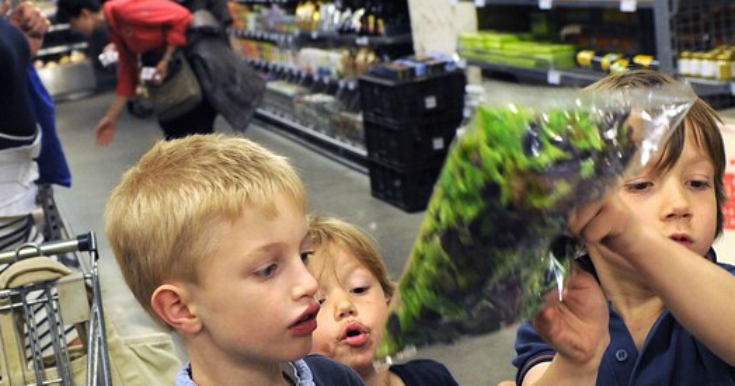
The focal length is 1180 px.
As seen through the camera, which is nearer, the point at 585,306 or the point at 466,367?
the point at 585,306

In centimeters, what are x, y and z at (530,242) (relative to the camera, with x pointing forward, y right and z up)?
(100, 14, -4)

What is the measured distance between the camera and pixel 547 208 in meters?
0.97

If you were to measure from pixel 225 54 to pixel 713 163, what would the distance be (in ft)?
15.7

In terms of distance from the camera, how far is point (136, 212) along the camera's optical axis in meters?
1.37

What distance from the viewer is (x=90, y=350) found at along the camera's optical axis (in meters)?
2.11

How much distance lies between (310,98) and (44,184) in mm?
7126

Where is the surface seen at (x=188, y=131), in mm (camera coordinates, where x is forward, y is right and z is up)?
(6072, -925, 317)

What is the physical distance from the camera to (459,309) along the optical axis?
3.64 feet

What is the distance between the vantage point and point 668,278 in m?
1.28

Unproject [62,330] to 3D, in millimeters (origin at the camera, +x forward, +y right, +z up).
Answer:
(2272, -600, -270)

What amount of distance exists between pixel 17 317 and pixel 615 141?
1.70 meters

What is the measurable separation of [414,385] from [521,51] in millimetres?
5088

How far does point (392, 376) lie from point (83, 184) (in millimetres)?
8014

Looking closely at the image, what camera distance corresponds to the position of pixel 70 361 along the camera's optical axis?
2433 millimetres

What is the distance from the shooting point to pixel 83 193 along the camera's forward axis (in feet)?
30.4

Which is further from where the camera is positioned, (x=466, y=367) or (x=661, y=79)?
(x=466, y=367)

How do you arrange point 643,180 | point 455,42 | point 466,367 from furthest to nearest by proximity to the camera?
1. point 455,42
2. point 466,367
3. point 643,180

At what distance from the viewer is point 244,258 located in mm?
1311

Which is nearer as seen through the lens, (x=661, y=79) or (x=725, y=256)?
(x=661, y=79)

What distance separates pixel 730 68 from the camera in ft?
16.0

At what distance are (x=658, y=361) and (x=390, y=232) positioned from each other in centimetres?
523

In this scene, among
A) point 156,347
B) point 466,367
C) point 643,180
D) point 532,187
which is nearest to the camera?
point 532,187
